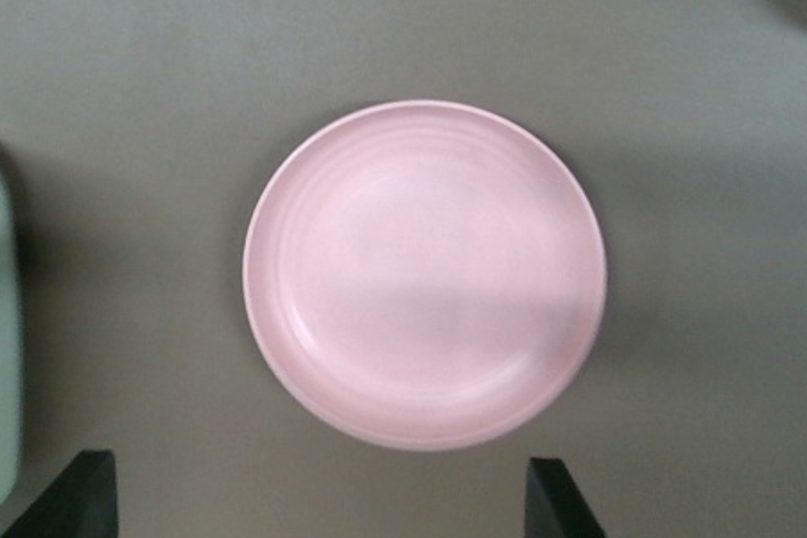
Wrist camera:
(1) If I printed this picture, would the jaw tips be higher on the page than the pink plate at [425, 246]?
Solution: no
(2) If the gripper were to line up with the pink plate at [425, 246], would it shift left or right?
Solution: right
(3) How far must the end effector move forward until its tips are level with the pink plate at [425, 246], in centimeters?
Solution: 24.2 cm
